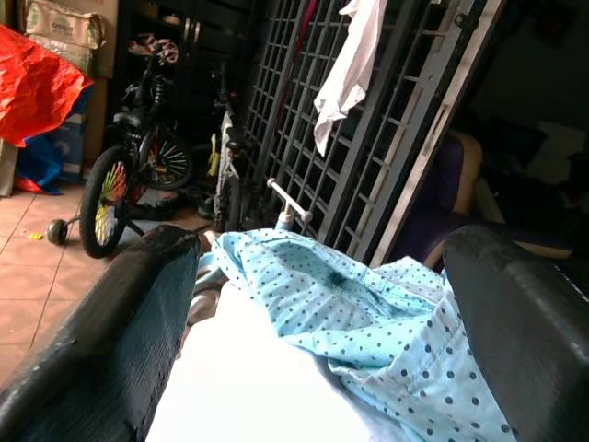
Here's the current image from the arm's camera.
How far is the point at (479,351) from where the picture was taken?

Estimated at 9 cm.

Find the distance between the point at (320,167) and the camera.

Estimated at 148 cm.

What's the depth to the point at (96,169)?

Roughly 125 cm.

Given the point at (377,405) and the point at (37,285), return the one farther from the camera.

That's the point at (37,285).

